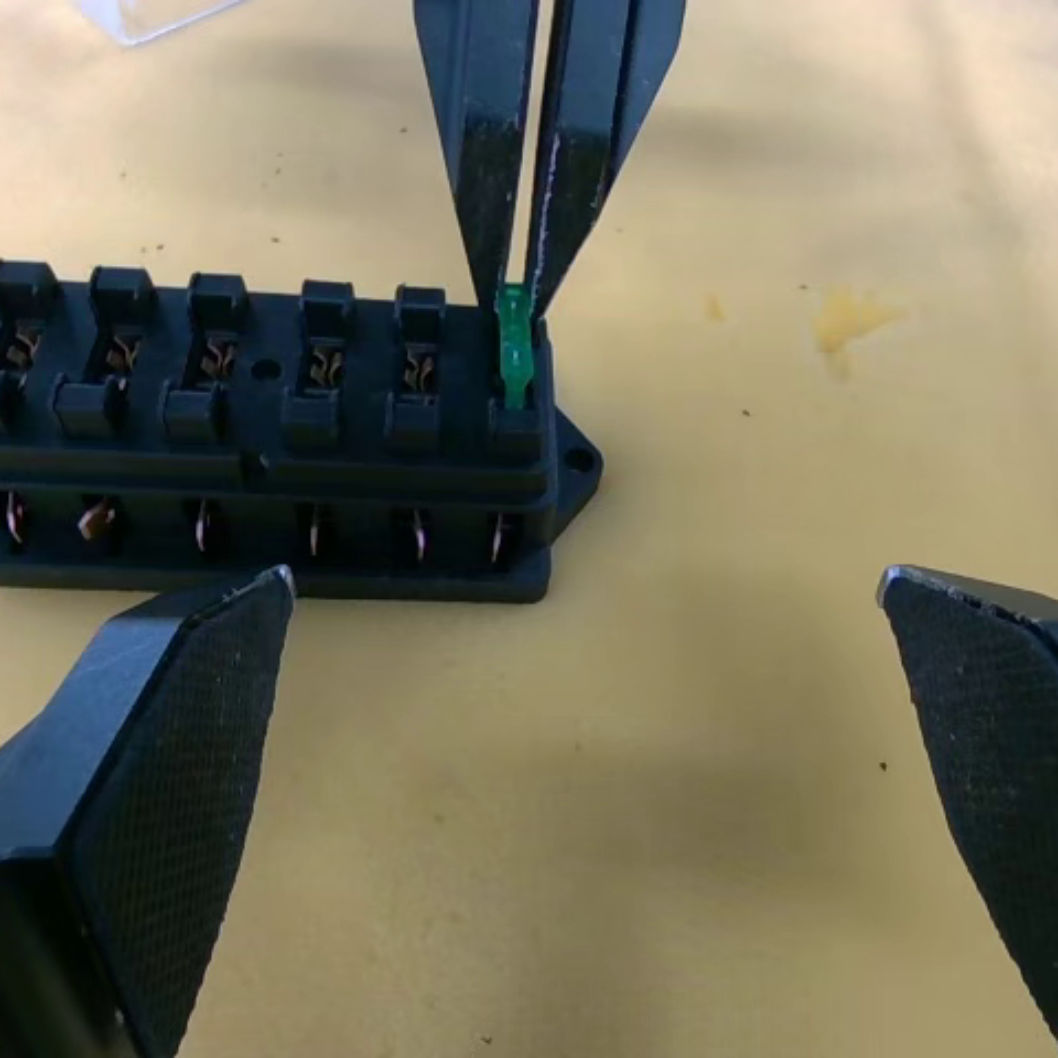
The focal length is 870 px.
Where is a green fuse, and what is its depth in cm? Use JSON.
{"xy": [512, 303], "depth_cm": 12.4}
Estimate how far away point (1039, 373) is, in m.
0.174
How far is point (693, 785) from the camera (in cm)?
12.8
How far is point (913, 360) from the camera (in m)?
0.173
